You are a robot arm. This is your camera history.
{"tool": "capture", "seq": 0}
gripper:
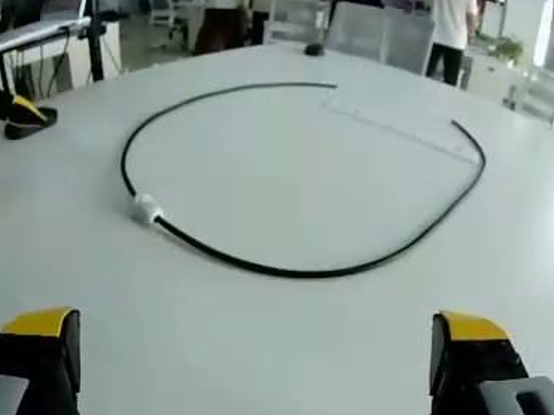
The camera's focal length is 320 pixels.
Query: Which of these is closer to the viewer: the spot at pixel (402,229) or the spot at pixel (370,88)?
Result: The spot at pixel (402,229)
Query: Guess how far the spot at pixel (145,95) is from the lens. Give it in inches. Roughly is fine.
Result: About 21 inches
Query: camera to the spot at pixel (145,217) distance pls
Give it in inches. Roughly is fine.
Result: About 11 inches
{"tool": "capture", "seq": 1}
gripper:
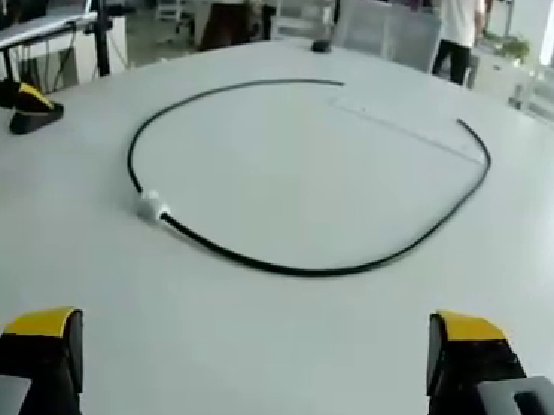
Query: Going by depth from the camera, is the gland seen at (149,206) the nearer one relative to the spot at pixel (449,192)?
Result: Yes
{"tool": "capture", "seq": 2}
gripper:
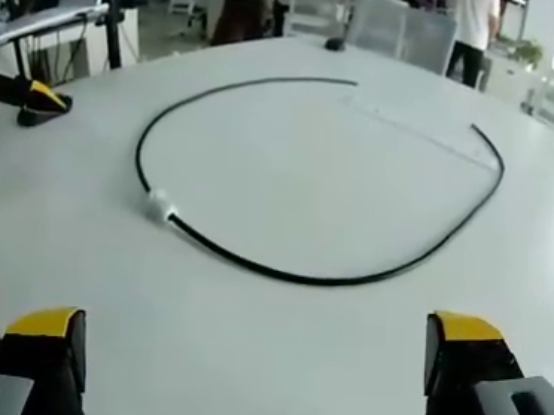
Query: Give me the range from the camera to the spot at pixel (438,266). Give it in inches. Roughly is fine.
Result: About 10 inches
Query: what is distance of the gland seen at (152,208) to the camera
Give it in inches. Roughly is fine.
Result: About 11 inches
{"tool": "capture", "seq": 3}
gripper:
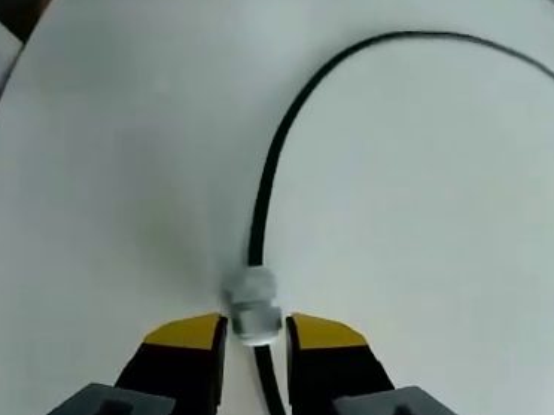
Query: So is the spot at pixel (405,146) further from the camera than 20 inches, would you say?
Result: No
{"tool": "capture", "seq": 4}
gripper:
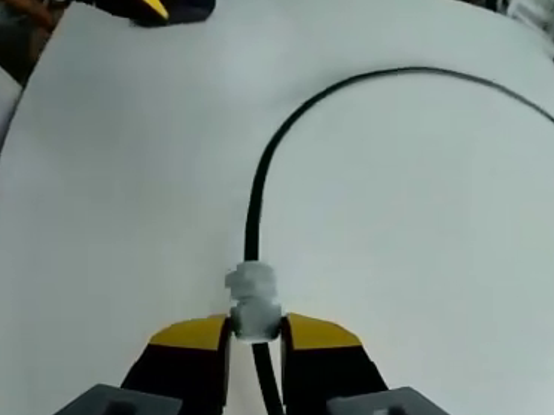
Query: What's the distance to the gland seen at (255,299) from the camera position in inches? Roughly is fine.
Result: About 4 inches
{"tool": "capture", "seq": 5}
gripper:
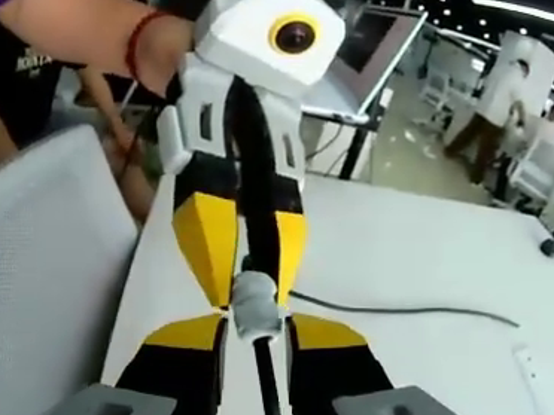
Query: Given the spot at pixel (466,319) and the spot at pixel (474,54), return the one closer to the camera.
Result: The spot at pixel (466,319)
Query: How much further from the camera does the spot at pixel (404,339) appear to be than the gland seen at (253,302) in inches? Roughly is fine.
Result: About 10 inches
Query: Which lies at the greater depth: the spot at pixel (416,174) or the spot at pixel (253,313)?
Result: The spot at pixel (416,174)
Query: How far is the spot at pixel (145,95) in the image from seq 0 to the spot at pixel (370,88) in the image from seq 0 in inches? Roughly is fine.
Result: About 20 inches
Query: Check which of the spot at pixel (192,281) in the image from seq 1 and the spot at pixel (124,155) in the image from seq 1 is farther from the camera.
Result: The spot at pixel (124,155) in the image from seq 1
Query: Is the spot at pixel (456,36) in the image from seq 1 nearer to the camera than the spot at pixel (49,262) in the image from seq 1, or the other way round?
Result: The spot at pixel (49,262) in the image from seq 1
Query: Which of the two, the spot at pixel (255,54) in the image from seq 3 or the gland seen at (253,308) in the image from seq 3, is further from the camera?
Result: The spot at pixel (255,54) in the image from seq 3
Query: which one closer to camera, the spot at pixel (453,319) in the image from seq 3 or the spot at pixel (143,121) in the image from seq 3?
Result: The spot at pixel (453,319) in the image from seq 3
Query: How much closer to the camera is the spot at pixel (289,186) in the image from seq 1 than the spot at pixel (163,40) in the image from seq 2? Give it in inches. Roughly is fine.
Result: 136 inches
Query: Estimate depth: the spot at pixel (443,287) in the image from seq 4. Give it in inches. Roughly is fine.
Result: About 7 inches
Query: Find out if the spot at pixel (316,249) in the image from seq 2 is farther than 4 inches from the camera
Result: Yes
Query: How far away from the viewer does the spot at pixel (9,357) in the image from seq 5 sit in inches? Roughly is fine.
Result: About 7 inches
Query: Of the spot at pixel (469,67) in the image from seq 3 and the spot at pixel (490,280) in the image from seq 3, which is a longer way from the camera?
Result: The spot at pixel (469,67) in the image from seq 3
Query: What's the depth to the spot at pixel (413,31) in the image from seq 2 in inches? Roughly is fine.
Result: About 39 inches
